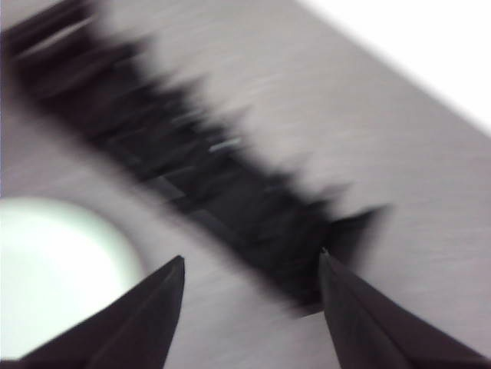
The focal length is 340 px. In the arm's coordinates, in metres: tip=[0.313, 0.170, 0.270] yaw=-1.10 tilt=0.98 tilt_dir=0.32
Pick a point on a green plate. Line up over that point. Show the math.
Green plate: pixel (62, 261)
Where the gripper would land: (189, 357)
Gap right in the picture ≈ -0.126 m
Gap up in the picture ≈ 0.073 m
Picture right, in the arm's axes = (cos(yaw), sin(yaw)) = (cos(-1.10), sin(-1.10)) = (0.454, -0.891)
Picture up, in the arm's axes = (-sin(yaw), cos(yaw)) = (0.891, 0.454)
Move = gap right × picture right + gap up × picture up = -0.126 × (0.454, -0.891) + 0.073 × (0.891, 0.454) = (0.008, 0.145) m
Goal = tip + move = (0.313, 0.170) + (0.008, 0.145) = (0.321, 0.315) m
Distance to move = √(0.008² + 0.145²) = 0.145 m
Lined up before moving (within 0.02 m)? 0.145 ≥ 0.02, so no
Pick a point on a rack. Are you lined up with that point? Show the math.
Rack: pixel (208, 177)
Where the gripper would land: (189, 357)
Gap right in the picture ≈ -0.002 m
Gap up in the picture ≈ 0.176 m
Picture right, in the arm's axes = (cos(yaw), sin(yaw)) = (cos(-1.10), sin(-1.10)) = (0.454, -0.891)
Picture up, in the arm's axes = (-sin(yaw), cos(yaw)) = (0.891, 0.454)
Move = gap right × picture right + gap up × picture up = -0.002 × (0.454, -0.891) + 0.176 × (0.891, 0.454) = (0.156, 0.082) m
Goal = tip + move = (0.313, 0.170) + (0.156, 0.082) = (0.469, 0.252) m
Distance to move = √(0.156² + 0.082²) = 0.176 m
Lined up (within 0.02 m)? 0.176 ≥ 0.02, so no
